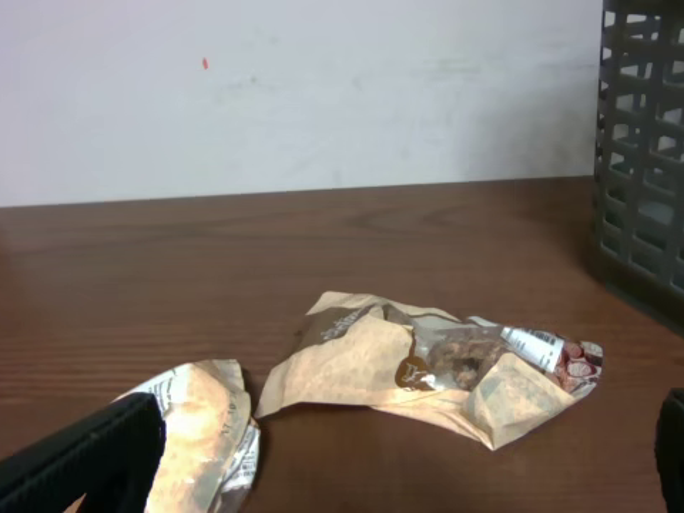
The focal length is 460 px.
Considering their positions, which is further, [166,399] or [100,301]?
[100,301]

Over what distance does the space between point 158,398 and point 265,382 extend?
0.074 meters

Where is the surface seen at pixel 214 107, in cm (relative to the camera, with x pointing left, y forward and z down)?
(15.5, 58.1, -18.3)

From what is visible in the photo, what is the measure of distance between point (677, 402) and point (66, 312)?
18.80 inches

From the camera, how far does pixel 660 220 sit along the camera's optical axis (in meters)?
0.307

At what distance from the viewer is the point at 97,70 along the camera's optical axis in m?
0.568

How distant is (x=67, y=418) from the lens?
329 mm

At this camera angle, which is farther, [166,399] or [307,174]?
[307,174]

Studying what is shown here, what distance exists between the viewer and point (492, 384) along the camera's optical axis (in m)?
0.256

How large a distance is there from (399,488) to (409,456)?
0.021 m

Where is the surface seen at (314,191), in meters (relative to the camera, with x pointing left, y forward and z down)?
(0.036, 0.625, -0.087)

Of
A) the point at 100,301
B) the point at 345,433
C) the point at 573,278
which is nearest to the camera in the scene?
the point at 345,433

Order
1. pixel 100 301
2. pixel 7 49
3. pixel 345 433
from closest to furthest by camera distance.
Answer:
1. pixel 345 433
2. pixel 100 301
3. pixel 7 49

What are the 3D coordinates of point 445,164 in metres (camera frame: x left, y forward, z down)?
(-0.136, 0.600, -0.121)

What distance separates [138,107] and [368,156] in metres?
0.288

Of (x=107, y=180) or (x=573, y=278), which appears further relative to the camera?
(x=107, y=180)

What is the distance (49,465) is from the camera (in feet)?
0.222

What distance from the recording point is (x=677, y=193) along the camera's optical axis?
285 millimetres

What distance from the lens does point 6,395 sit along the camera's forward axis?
35.6cm

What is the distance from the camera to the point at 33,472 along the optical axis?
0.065m

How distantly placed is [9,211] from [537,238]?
684mm

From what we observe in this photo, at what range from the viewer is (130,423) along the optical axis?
0.086 metres

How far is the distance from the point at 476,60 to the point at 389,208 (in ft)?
0.661
